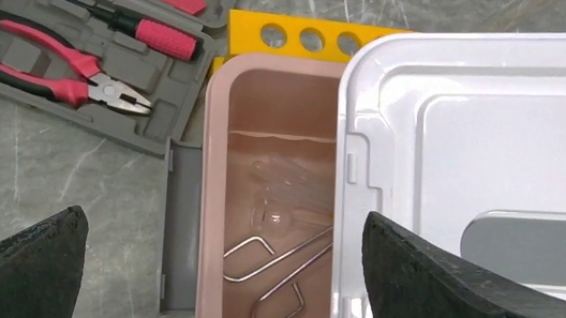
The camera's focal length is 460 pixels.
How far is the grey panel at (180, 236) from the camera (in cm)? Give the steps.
Real size ~ 9.6 cm
Endpoints: (176, 310), (185, 147)
Size in the image = sqrt((185 - 176)**2 + (310 - 147)**2) = 163 px
Distance from the camera = focal length * real size / size in the image = 460 * 9.6 / 163 = 27.1 cm
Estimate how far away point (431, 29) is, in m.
0.51
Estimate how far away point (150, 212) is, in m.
0.39
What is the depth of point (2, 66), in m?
0.37
